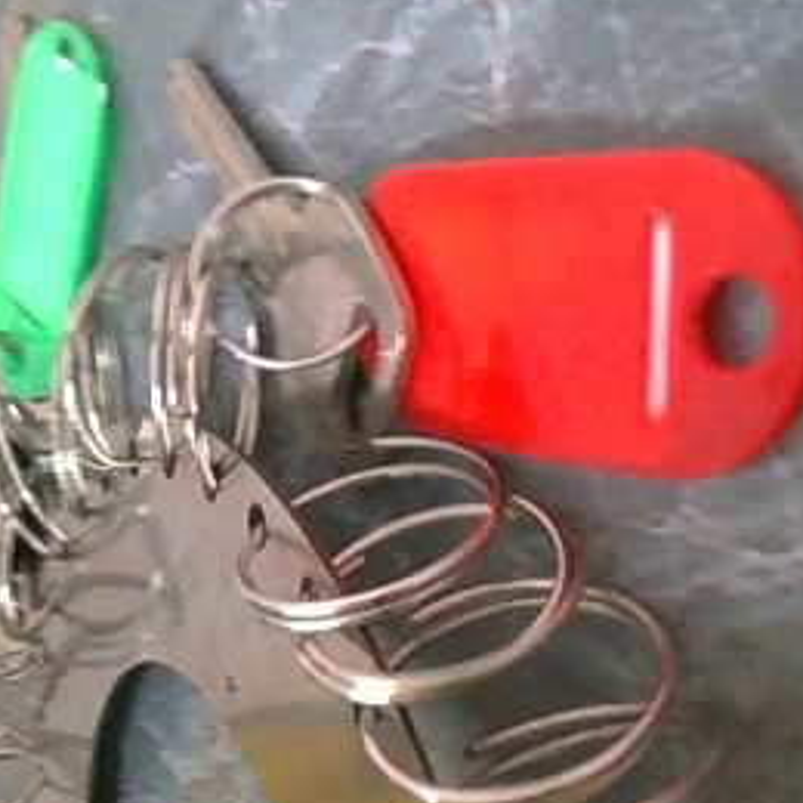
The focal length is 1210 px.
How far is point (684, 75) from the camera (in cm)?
8.2
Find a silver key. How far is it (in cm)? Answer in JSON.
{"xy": [319, 254], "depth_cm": 10.9}
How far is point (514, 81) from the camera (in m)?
0.094
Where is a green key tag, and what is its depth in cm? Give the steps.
Position in the image: (60, 115)
Edges: (21, 397), (74, 30)
Apparent size = sqrt((74 - 21)**2 + (397 - 30)**2) = 371 px
True size ~ 4.9 cm
Depth = focal length * true size / apparent size = 1210 * 4.9 / 371 = 16.0 cm
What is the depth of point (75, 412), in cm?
15.2
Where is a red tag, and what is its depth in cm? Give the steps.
Position in the image: (566, 276)
Edges: (599, 155), (599, 467)
Apparent size = 467 - 155 = 312 px
True size ~ 2.2 cm
Depth = focal length * true size / apparent size = 1210 * 2.2 / 312 = 8.5 cm
